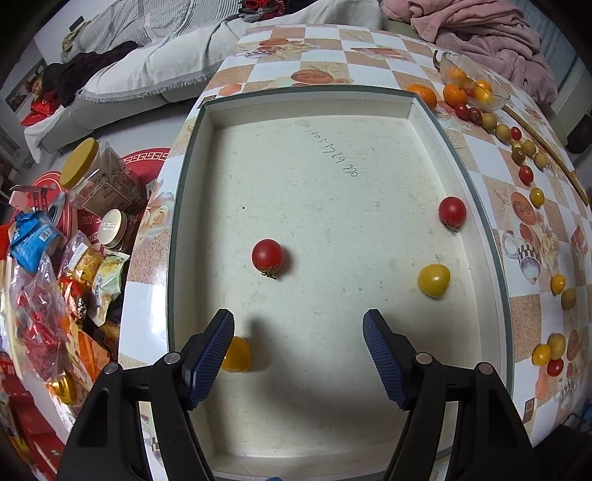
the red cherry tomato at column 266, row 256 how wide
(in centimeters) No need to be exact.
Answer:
About 2 cm.
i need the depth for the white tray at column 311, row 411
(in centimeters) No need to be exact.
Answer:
It's 12 cm away.
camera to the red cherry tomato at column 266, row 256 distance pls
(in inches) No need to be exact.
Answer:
Around 5 in.
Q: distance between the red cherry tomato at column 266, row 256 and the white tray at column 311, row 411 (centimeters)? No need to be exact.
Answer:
Roughly 10 cm in a straight line.
